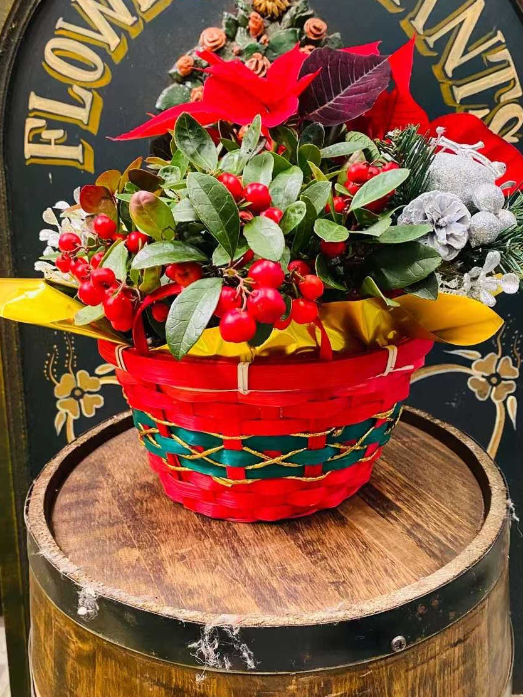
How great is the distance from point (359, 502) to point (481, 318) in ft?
0.93

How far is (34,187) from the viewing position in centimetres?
126

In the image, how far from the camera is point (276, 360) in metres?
0.70

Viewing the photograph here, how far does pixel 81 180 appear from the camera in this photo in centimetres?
126

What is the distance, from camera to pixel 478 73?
120 cm

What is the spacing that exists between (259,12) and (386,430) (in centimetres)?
77

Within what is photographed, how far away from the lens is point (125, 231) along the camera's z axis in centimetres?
71

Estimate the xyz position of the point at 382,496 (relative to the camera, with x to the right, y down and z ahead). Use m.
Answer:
(0.15, 0.18, 0.85)

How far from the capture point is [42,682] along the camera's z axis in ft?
2.52

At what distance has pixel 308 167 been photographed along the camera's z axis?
68cm

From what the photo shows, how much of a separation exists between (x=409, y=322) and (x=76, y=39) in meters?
0.84

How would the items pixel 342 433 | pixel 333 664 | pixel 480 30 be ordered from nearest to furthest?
pixel 333 664 < pixel 342 433 < pixel 480 30

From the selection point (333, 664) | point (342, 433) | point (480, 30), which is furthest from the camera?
point (480, 30)

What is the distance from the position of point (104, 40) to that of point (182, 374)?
2.54 feet

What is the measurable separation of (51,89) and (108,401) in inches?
22.5

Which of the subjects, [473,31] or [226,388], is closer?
[226,388]

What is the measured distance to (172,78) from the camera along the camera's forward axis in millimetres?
1211

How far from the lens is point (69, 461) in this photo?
944mm

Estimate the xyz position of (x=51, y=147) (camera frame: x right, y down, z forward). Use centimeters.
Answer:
(-37, -35, 125)

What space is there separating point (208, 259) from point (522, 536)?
1020 mm

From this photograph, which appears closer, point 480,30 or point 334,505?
point 334,505

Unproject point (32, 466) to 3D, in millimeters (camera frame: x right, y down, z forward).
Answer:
(-444, 229, 1367)

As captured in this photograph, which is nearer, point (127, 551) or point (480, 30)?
point (127, 551)
